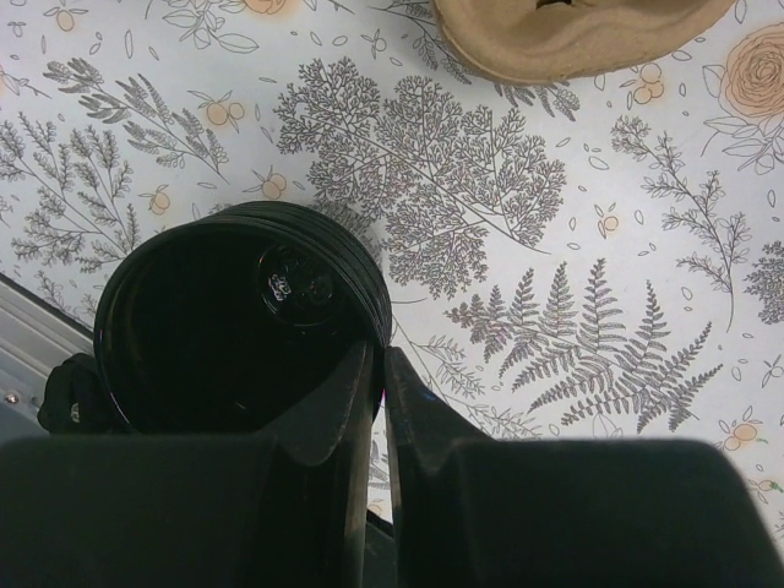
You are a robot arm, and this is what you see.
the lidless black cup at pixel (229, 315) sideways correction:
left 0.07 m
measured depth of the lidless black cup at pixel (229, 315):
0.21 m
